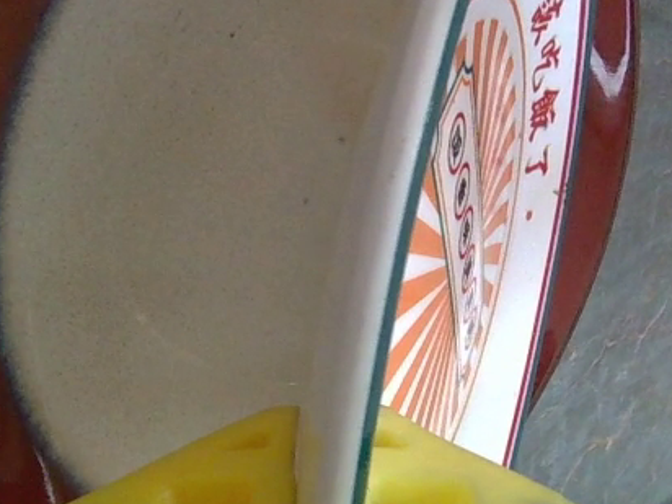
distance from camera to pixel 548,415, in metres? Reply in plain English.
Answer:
Pixel 548,415 appears at a camera distance of 0.311 m.
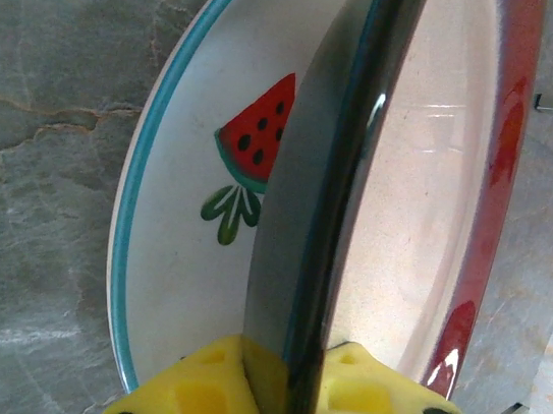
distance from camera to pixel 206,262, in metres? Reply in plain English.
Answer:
Pixel 206,262 appears at a camera distance of 0.119 m.
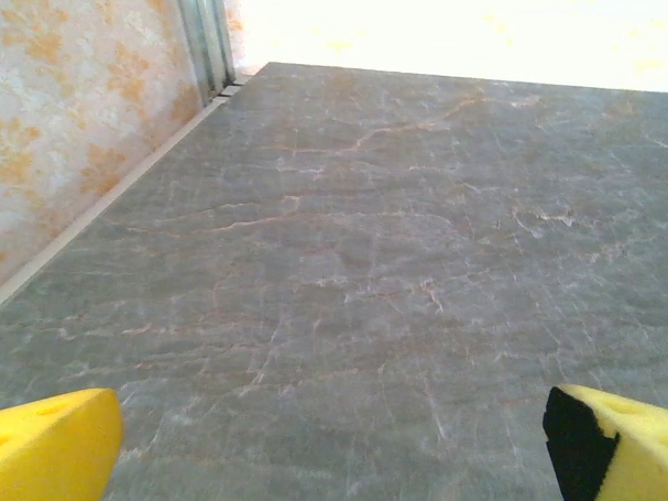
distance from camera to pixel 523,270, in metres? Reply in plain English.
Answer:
Pixel 523,270 appears at a camera distance of 0.241 m.
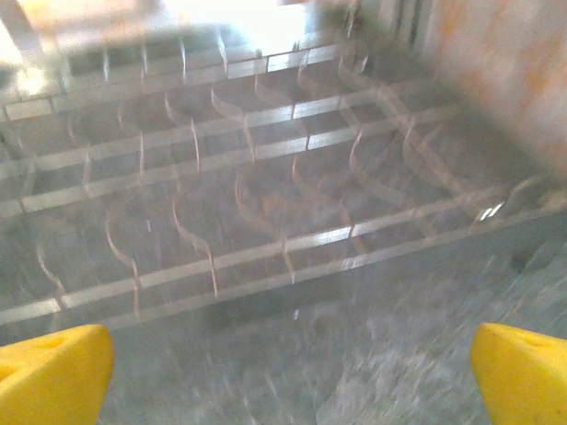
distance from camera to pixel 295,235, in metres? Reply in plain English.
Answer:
Pixel 295,235 appears at a camera distance of 0.242 m.
